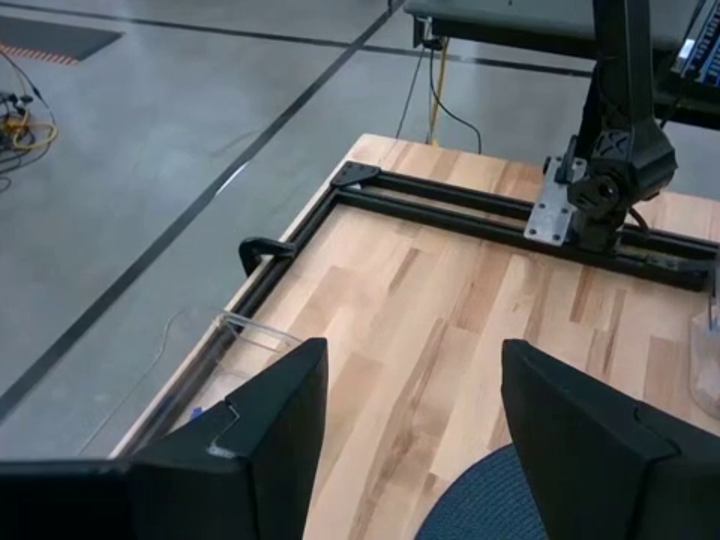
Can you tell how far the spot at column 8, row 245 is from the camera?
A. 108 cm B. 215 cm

B

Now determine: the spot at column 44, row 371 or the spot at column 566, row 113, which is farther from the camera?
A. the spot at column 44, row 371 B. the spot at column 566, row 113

B

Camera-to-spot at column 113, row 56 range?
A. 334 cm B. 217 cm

A

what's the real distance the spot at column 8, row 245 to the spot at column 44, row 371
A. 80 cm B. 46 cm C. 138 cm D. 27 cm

A

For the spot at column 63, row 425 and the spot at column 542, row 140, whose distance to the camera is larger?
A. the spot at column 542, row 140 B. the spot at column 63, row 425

A

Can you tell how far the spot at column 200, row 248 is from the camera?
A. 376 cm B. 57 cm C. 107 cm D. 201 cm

D

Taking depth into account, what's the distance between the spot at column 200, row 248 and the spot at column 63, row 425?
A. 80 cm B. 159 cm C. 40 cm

A

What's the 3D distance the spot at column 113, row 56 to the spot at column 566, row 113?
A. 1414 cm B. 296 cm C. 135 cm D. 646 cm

B

